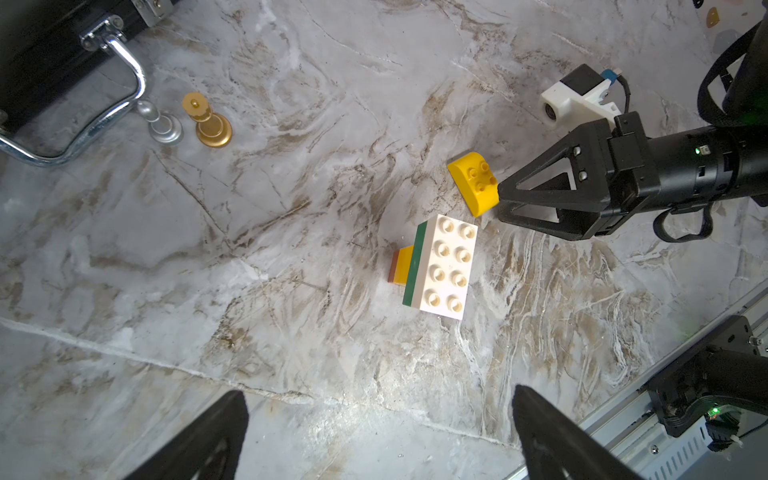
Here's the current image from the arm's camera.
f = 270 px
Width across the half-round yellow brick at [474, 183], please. The breadth of the half-round yellow brick at [474, 183] is about 39 millimetres.
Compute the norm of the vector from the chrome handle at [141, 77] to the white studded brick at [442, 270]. A string stretched from the chrome handle at [141, 77] to the white studded brick at [442, 270] would measure 288 millimetres.
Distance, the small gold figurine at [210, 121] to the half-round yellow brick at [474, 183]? Straight-line distance, the small gold figurine at [210, 121] to the half-round yellow brick at [474, 183]: 252 millimetres.
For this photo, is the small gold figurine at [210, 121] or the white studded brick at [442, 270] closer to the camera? Between the small gold figurine at [210, 121] and the white studded brick at [442, 270], the lens is nearest to the white studded brick.
